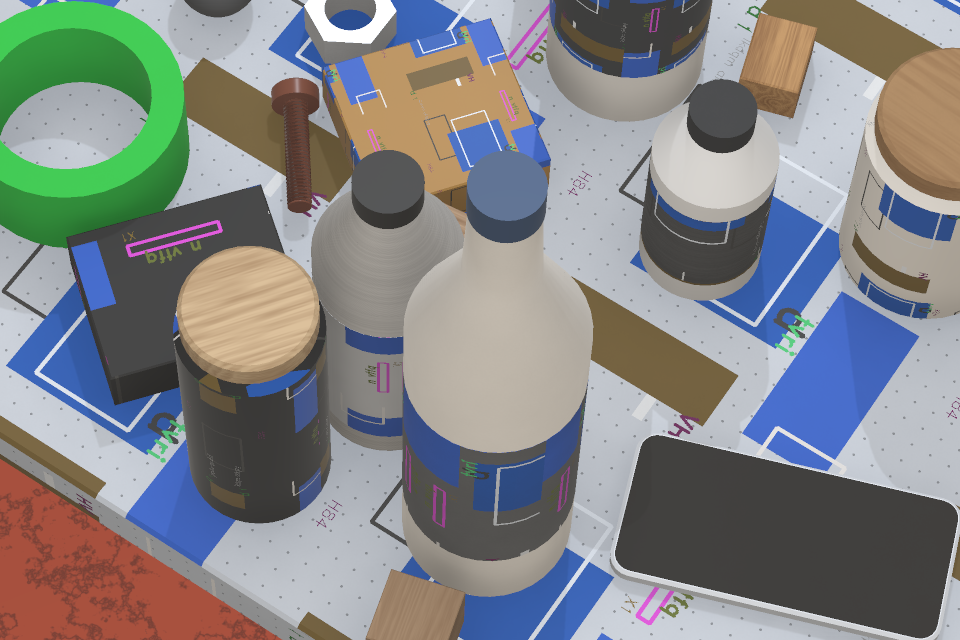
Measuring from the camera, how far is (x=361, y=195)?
4.454 feet

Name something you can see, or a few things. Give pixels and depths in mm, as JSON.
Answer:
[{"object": "block", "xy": [778, 63], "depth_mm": 1585}, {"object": "bottle", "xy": [494, 393], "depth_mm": 1310}]

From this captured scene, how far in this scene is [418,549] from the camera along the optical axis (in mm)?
1473

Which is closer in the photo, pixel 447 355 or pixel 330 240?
pixel 447 355

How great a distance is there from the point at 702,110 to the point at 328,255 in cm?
18.2

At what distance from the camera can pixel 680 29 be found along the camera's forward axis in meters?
1.53

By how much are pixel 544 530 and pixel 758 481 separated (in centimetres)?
11.8

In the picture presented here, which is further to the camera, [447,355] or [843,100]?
[843,100]

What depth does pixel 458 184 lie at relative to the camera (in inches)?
60.86

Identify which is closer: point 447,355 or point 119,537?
point 447,355

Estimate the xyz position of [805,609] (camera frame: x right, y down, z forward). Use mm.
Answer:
(144, 128, 1473)

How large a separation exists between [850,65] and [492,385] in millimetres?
383

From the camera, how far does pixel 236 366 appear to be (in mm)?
1359

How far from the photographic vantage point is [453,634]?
1.45m

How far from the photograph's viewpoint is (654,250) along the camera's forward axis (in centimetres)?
153.5

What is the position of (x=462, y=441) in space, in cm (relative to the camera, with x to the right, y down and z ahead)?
(-0.7, 4.9, 134.5)

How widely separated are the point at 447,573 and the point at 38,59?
0.32 m

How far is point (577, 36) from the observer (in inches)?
60.94
